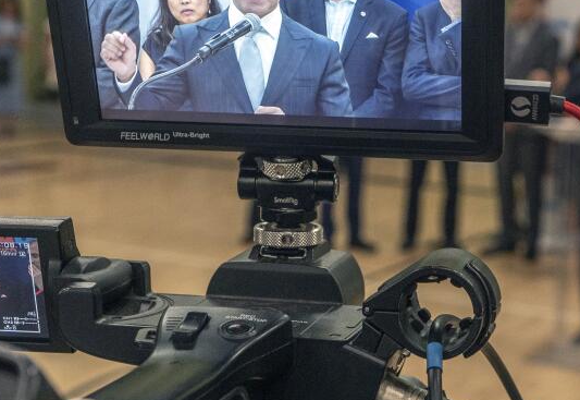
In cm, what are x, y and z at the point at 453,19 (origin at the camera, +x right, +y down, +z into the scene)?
(12, -14, 89)

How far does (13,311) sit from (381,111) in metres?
0.32

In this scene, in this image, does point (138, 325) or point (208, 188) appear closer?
point (138, 325)

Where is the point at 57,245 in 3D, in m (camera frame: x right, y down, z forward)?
(-0.17, 0.03, 0.91)

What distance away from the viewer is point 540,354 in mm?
4658

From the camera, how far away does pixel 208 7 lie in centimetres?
95

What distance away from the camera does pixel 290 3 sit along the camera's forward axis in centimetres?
93

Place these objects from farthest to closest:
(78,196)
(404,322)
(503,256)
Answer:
(78,196) → (503,256) → (404,322)

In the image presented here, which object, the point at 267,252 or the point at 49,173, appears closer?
the point at 267,252

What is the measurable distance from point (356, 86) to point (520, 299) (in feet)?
15.5

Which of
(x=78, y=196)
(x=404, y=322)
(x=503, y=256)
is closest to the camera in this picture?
(x=404, y=322)

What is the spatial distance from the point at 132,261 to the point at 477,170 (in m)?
8.09

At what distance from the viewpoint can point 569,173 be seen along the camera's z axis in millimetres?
4819

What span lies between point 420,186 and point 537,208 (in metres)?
0.71

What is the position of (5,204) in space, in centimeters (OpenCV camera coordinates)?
(-167, 2, 718)

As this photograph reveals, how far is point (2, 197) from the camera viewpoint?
7.40 m

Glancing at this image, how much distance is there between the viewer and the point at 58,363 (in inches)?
150

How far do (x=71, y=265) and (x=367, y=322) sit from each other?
0.23 meters

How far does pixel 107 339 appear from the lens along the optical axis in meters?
0.90

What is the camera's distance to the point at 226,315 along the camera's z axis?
861 mm

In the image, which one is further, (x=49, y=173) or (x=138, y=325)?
(x=49, y=173)

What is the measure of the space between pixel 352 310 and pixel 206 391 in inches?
8.8

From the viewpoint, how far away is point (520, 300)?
5.49 metres
